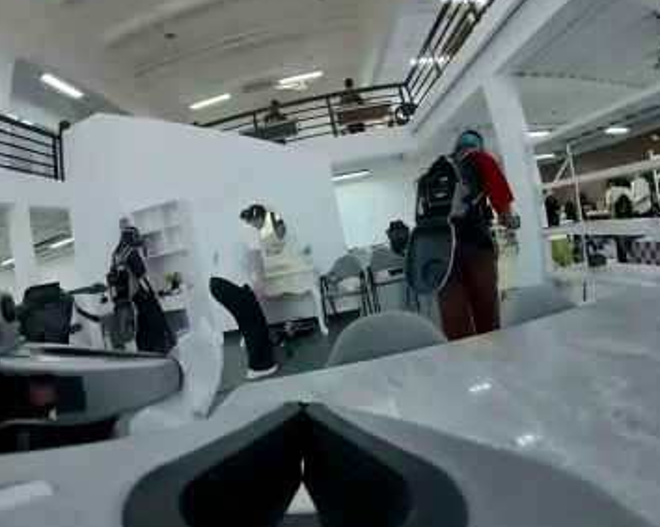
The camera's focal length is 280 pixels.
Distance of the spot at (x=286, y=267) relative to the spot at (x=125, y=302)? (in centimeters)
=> Around 173.0 centimeters, point to point.
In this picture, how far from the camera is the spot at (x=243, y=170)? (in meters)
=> The spot at (x=243, y=170) sits about 3.220 meters away.
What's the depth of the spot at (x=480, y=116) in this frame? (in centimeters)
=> Close to 338.9 centimeters.
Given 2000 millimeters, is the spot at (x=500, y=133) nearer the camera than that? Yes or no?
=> No
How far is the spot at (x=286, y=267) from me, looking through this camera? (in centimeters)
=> Maybe 310.6 centimeters.
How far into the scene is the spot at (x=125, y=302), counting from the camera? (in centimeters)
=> That's 238.0 centimeters.
